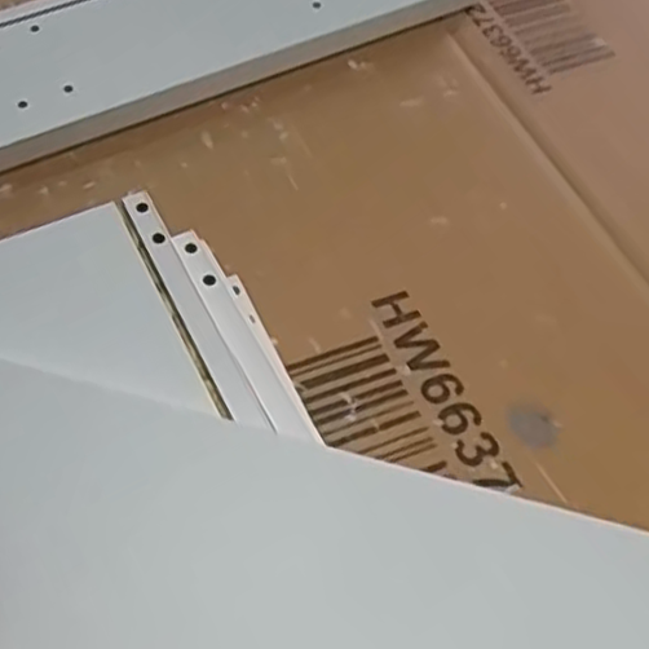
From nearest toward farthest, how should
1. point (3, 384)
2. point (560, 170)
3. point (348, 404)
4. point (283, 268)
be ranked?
1. point (3, 384)
2. point (348, 404)
3. point (283, 268)
4. point (560, 170)

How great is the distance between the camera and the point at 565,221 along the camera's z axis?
54.9 centimetres

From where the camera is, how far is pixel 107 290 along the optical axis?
1.200 ft

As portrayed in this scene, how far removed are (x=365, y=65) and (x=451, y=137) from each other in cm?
8.2

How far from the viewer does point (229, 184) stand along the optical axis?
537 mm

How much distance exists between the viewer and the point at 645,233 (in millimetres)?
550

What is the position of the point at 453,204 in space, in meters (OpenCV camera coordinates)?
(0.080, -0.076, 0.554)

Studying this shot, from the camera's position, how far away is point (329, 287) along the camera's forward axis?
1.679 feet

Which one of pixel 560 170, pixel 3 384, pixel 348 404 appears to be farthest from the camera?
pixel 560 170

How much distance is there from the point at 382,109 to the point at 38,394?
345mm

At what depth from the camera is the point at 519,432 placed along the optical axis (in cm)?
48.0

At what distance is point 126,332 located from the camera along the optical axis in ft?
1.153

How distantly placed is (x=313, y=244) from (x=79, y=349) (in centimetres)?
21.7

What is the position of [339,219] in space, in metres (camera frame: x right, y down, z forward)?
(0.009, -0.067, 0.540)

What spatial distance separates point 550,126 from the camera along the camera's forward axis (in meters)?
0.592

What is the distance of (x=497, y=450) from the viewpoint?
473mm

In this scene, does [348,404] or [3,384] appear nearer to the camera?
[3,384]

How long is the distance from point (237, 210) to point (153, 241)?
144 millimetres

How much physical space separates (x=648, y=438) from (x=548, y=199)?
0.156m

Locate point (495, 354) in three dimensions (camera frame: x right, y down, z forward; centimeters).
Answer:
(9.3, 1.6, 50.0)

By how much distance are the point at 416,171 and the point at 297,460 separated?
0.279 metres

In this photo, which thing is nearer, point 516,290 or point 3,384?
point 3,384
